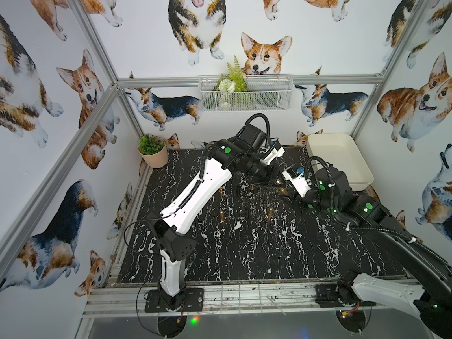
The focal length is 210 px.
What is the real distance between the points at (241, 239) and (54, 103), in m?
0.800
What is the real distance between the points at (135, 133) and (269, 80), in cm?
74.8
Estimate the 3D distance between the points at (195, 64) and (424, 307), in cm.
104.5
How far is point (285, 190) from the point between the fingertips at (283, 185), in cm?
1.9
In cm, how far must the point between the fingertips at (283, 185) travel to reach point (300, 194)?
8.8
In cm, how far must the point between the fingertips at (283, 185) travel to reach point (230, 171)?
24.2
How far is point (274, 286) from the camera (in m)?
0.787
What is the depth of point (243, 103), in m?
0.900
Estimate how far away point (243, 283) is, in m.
0.807
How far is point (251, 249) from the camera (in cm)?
86.9
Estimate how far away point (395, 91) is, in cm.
92.3
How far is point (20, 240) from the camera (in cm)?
49.3
